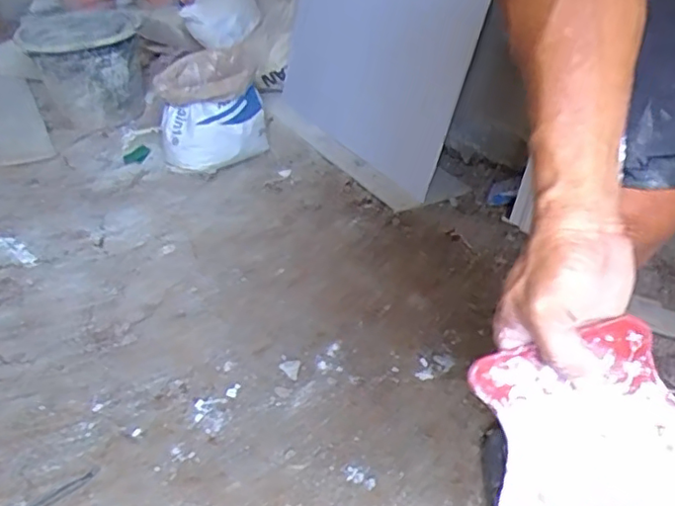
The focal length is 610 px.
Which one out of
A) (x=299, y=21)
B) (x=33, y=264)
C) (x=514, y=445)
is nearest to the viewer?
(x=514, y=445)

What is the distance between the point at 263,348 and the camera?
0.966 m

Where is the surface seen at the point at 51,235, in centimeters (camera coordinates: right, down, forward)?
(-57.6, -3.5, 122.7)

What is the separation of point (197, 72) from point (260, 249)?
53.4cm

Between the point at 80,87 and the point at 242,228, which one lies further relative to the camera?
the point at 80,87

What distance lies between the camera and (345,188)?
145.4 centimetres

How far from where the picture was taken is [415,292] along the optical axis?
1131 mm

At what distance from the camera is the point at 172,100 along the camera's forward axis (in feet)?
4.604

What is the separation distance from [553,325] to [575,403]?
0.062 m

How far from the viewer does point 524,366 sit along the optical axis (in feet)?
1.301

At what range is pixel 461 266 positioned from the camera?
1227mm

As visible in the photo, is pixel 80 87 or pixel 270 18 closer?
pixel 80 87

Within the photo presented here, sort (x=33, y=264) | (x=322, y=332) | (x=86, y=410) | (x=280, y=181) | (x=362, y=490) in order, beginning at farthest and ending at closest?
(x=280, y=181), (x=33, y=264), (x=322, y=332), (x=86, y=410), (x=362, y=490)

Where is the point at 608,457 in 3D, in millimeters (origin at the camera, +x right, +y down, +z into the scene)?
(170, 128, 381)

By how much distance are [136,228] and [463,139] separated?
0.831 m

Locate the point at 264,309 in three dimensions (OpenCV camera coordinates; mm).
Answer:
(-124, 97, 1035)

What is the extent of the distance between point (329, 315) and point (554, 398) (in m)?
0.667

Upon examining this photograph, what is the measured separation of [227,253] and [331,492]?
1.822 ft

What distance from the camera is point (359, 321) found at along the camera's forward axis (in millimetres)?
1037

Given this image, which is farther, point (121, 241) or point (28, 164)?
point (28, 164)

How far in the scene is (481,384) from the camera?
38.9 cm

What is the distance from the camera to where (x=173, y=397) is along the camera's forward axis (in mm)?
886

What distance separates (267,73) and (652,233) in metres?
1.470
